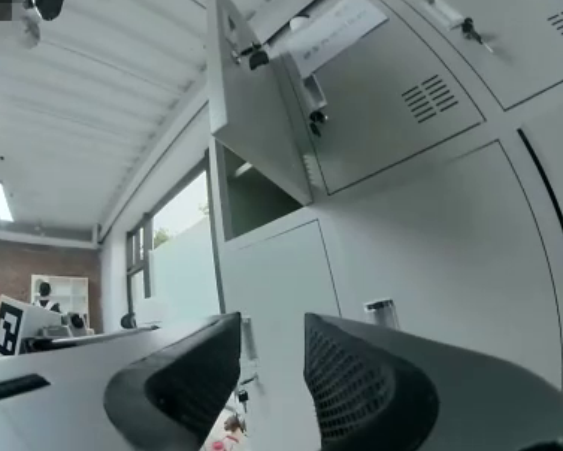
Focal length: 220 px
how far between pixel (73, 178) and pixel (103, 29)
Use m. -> Around 2.087 m.
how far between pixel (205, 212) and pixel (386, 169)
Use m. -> Around 1.929 m.
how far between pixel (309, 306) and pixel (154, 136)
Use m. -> Around 2.289 m.
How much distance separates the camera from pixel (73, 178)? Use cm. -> It's 218.5 cm away.
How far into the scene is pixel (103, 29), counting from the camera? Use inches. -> Roughly 35.3 in.
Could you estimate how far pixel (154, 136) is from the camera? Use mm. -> 1954 mm, roughly.
